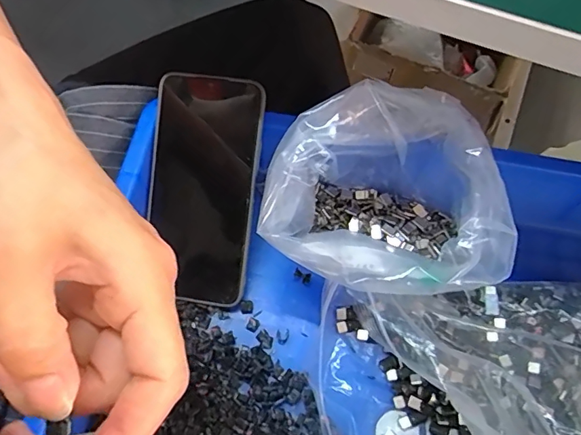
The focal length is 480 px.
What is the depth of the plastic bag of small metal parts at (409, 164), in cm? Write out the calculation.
Endpoints: (257, 222), (515, 224)
Physical size: about 17.2 cm
Apparent size = sqrt((515 - 257)^2 + (224 - 222)^2) = 258 px
Depth = focal length * physical size / apparent size = 480 * 17.2 / 258 = 32.0 cm
